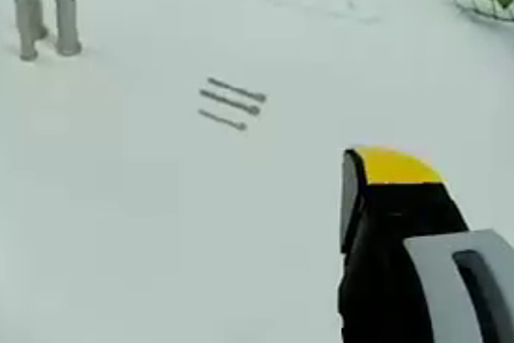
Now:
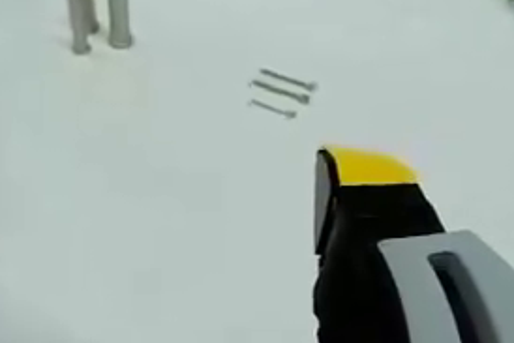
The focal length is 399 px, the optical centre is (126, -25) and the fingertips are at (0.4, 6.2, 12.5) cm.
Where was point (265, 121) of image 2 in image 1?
[216, 132]
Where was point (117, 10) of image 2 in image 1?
[65, 17]
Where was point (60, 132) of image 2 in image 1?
[9, 141]
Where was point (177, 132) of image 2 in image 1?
[126, 142]
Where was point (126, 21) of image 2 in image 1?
[74, 28]
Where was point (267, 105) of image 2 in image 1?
[215, 116]
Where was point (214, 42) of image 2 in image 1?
[164, 50]
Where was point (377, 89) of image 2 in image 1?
[329, 100]
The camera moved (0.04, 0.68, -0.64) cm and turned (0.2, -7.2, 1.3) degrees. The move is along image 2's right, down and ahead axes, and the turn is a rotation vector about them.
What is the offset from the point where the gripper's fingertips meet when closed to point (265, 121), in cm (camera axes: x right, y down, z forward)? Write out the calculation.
Match in image 1: (216, 132)
Lens distortion: too large to triangulate
Depth by eye ≈ 26.9 cm
Right of the camera ≈ 10.3 cm
Down from the camera ≈ 10.9 cm
Offset = (right, down, depth) - fingertips = (10.3, 10.9, 26.9) - (0.4, 6.2, 12.5) = (9.9, 4.7, 14.4) cm
Would the fingertips close on that exact spot? no
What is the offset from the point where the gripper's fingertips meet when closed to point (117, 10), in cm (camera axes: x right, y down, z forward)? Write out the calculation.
Match in image 1: (65, 17)
Lens distortion: small
Corrected for the turn = (65, 17) rotated by (-0.2, 7.2, -1.3) degrees = (117, 19)
Parallax in y = 19 - 10 = 9 px, too small to triangulate
Depth by eye ≈ 36.4 cm
Right of the camera = (x - centre x) · depth / focal length = (117 - 126) · 36.4 / 399 = -0.8 cm
Down from the camera = (y - centre y) · depth / focal length = (10 - (-25)) · 36.4 / 399 = 3.2 cm
Offset = (right, down, depth) - fingertips = (-0.8, 3.2, 36.4) - (0.4, 6.2, 12.5) = (-1.2, -3.0, 23.9) cm
Would the fingertips close on that exact spot? no
